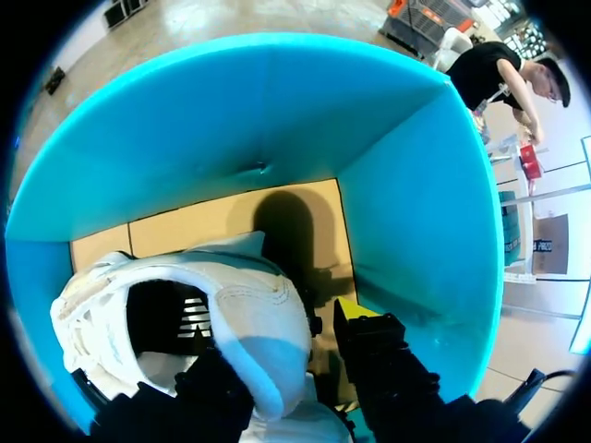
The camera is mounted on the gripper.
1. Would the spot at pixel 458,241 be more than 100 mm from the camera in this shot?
nope
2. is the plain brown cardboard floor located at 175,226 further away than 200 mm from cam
nope
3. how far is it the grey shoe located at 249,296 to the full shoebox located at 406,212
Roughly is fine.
My estimate is 86 mm.
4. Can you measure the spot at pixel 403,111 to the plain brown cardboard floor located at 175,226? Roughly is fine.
The distance is about 183 mm.
